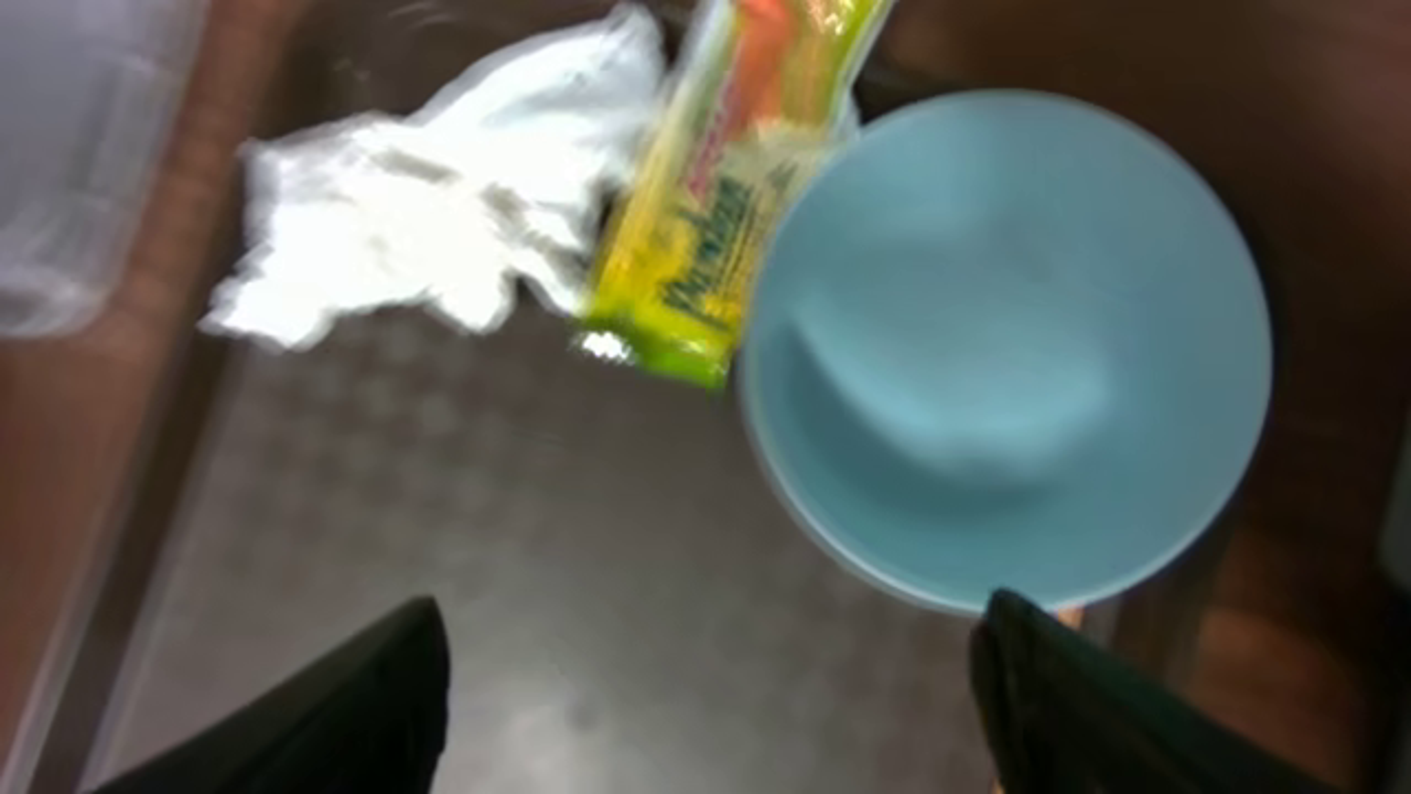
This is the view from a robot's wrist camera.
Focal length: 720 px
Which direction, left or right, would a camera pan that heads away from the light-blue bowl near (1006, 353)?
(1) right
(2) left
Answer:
2
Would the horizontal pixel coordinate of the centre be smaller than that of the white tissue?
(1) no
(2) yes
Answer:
1
